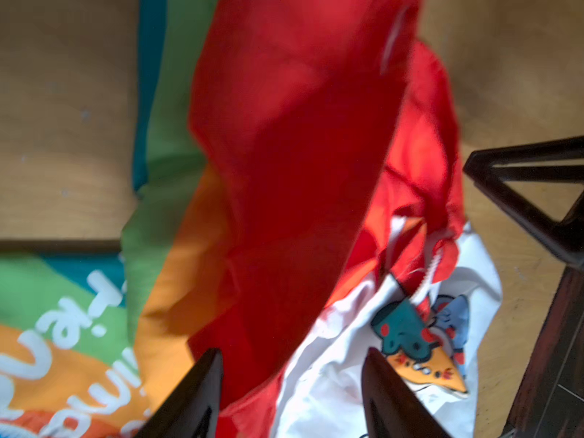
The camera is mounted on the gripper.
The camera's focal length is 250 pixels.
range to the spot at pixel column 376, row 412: 78 millimetres
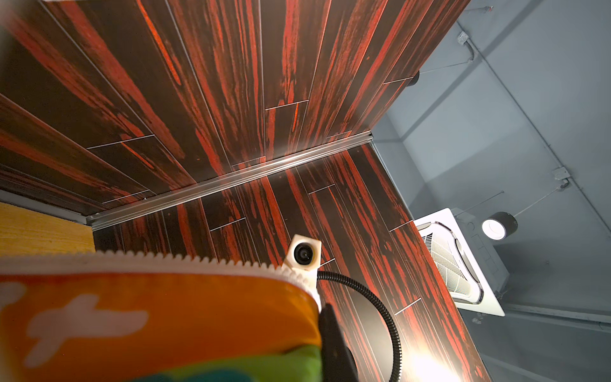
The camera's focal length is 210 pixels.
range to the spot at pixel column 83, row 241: 520 millimetres
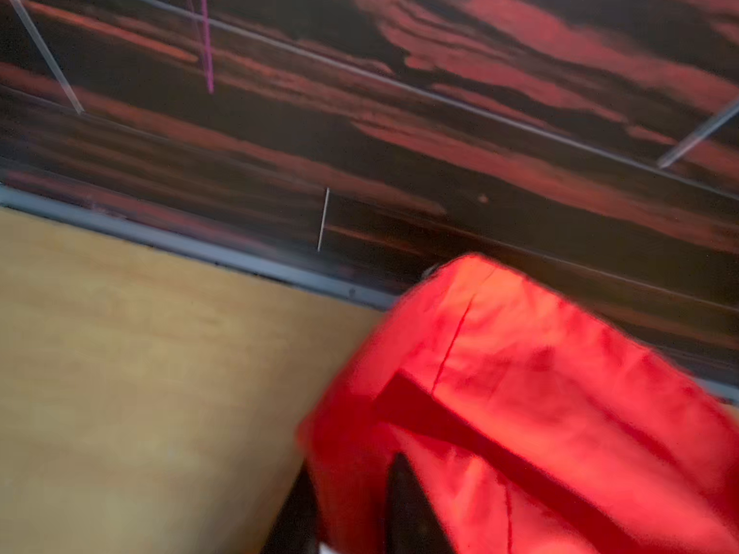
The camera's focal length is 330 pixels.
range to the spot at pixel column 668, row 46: 186 millimetres
